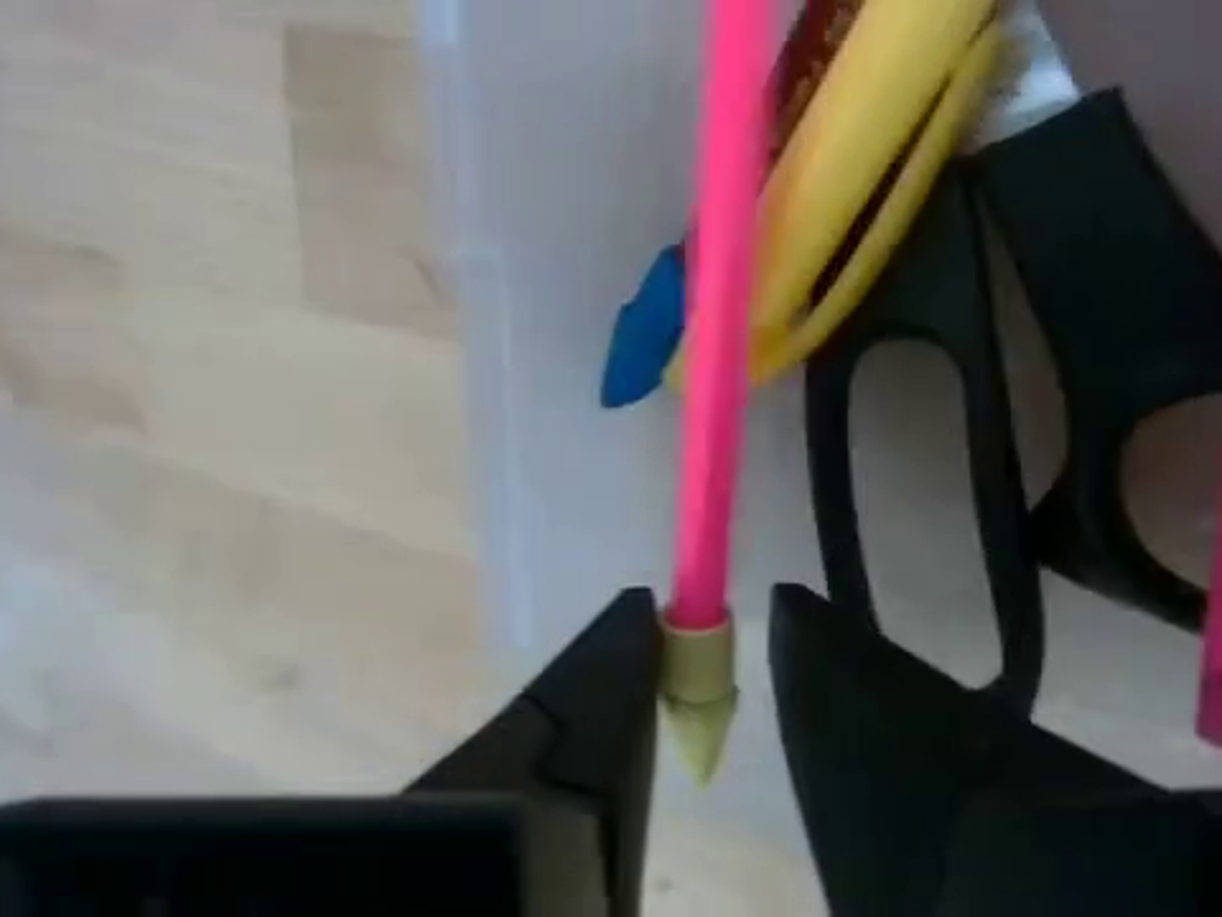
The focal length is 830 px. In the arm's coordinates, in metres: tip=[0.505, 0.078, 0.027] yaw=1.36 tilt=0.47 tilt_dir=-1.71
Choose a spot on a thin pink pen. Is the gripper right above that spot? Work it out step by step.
Thin pink pen: at (716, 304)
Where the gripper would land: (748, 558)
Offset right in the picture ≈ 0.006 m (as if seen from straight overhead; perspective puts the point's pixel left of the landing spot)
Offset up in the picture ≈ 0.043 m
Picture right, in the arm's axes = (cos(yaw), sin(yaw)) = (cos(1.36), sin(1.36)) = (0.209, 0.978)
Picture up, in the arm's axes = (-sin(yaw), cos(yaw)) = (-0.978, 0.209)
Move = offset right × picture right + offset up × picture up = 0.006 × (0.209, 0.978) + 0.043 × (-0.978, 0.209) = (-0.041, 0.015) m
New position = tip + move = (0.505, 0.078) + (-0.041, 0.015) = (0.464, 0.093) m
Length of the move = √((-0.041)² + 0.015²) = 0.044 m
Lined up (within 0.02 m)? 0.044 ≥ 0.02, so no
